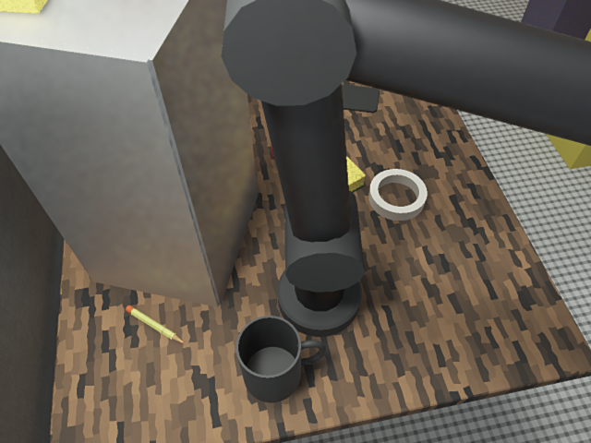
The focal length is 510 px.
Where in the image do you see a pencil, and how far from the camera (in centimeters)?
[152, 323], 81.0 centimeters

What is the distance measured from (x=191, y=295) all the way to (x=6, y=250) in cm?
27.1

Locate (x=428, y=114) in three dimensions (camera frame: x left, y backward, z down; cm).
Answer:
(-28.3, -109.5, -22.7)

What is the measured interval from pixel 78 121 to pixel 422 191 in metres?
0.618

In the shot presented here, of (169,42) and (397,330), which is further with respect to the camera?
(397,330)

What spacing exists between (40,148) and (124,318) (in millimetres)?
340

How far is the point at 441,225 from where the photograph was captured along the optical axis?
927 mm

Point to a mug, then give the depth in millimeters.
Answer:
(272, 356), 783 millimeters

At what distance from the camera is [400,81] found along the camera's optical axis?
410mm

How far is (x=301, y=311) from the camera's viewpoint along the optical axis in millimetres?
793

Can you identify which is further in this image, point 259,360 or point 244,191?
point 244,191

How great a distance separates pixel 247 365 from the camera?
776 millimetres

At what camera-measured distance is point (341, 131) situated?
510mm

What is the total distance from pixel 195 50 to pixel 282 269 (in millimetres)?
434

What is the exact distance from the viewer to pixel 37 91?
0.508 meters

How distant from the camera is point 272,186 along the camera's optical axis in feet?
3.223

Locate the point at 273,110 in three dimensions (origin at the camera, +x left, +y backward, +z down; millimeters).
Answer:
(20, -467, -101)

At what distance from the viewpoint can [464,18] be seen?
39.1cm

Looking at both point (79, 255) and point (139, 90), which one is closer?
point (139, 90)
